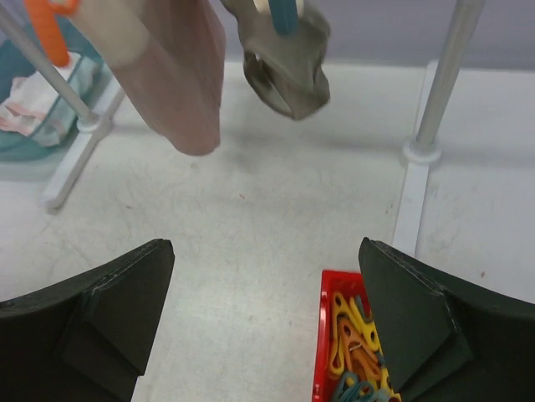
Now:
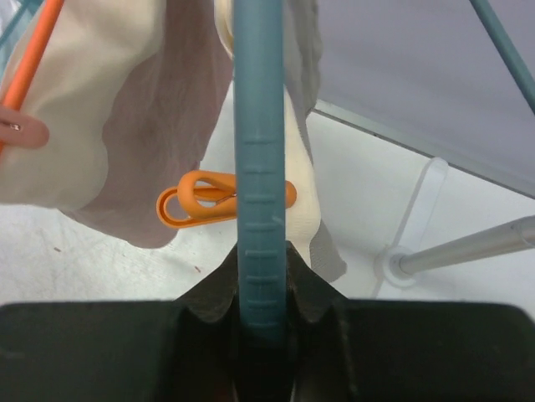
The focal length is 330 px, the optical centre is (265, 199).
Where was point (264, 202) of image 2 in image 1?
moved
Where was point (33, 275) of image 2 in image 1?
[113, 228]
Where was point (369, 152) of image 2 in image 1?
[370, 79]
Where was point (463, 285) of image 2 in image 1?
[493, 156]
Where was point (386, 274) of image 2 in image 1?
[409, 157]
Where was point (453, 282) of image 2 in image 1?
[482, 156]
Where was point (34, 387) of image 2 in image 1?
on the gripper
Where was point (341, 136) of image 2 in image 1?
[342, 73]
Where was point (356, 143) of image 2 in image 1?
[357, 75]
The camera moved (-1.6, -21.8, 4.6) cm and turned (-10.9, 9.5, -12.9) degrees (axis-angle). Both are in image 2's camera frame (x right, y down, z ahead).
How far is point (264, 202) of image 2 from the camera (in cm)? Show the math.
In image 1: it moved, so can't triangulate
Estimated depth: about 7.5 cm
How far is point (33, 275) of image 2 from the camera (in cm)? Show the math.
In image 1: (113, 228)
Lens distortion: small
Without the rotation = (113, 228) rotated by (10.9, -9.5, 12.9) degrees = (43, 120)
Shift in y = 120 - 275 = -155 px
Pixels from centre = 120 - 199 = -79 px
Depth = (focal length * move down - pixels from centre * move ahead) / shift = (330 * (-21.8) - (-79) * 4.6) / (-155) = (-7194 - (-363.4)) / (-155) = -6830.6 / (-155) = 44.1 cm
